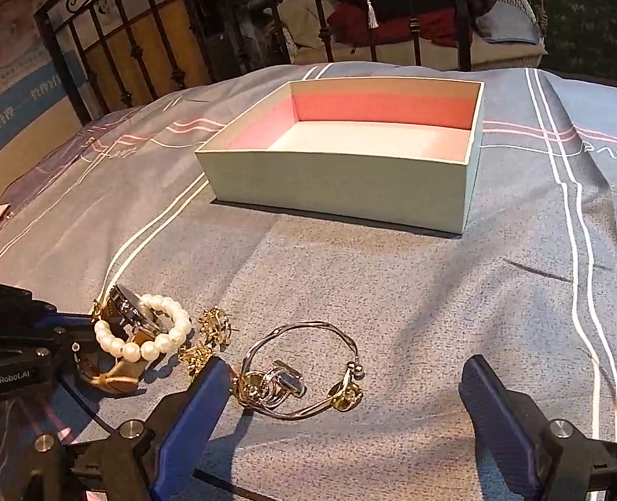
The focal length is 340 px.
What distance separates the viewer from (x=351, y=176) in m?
0.198

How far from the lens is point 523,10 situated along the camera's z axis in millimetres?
988

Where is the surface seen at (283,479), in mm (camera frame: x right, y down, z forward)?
(-11, 81, 102)

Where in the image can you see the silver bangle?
[306,346]

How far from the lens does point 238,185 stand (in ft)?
0.831

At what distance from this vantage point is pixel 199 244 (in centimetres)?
23.8

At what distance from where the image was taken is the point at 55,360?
0.430ft

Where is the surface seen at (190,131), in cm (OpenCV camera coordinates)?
(-15.5, -15.4, 40.7)

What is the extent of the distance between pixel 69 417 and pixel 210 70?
3.174ft

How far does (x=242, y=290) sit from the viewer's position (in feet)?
0.632

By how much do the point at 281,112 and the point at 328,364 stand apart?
0.272 metres

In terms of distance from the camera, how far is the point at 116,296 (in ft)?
0.563

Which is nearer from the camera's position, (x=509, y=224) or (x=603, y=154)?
(x=509, y=224)

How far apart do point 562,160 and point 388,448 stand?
25.6cm

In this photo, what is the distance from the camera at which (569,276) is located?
13.8 centimetres

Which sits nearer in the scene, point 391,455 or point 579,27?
point 391,455

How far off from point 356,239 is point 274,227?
60 mm

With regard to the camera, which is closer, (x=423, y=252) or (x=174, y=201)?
(x=423, y=252)
